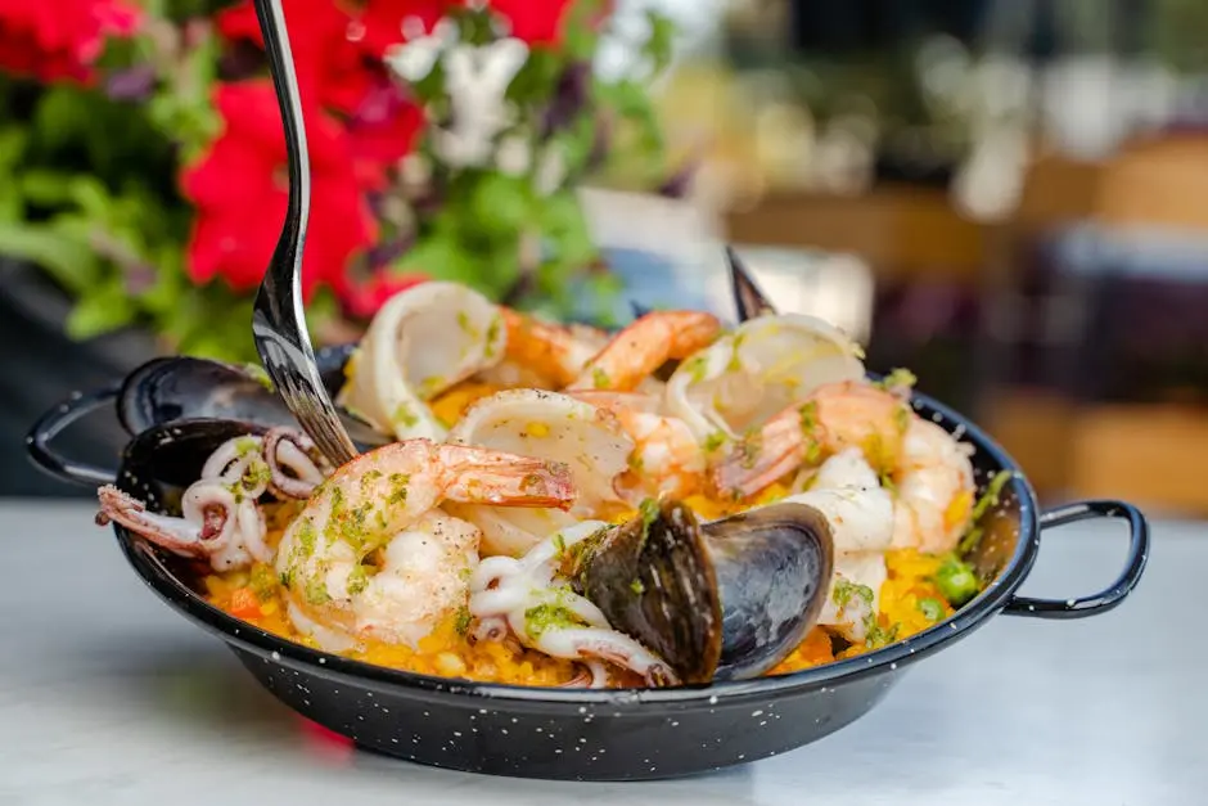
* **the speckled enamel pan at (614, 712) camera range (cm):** 43
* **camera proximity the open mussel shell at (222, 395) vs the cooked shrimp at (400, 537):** cooked shrimp
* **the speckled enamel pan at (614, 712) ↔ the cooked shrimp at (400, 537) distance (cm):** 7
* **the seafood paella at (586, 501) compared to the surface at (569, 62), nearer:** seafood paella at (586, 501)
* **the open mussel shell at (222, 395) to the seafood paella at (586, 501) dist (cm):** 10
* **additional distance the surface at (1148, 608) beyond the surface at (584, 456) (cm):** 11
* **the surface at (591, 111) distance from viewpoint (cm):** 78
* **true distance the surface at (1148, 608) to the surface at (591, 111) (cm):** 28
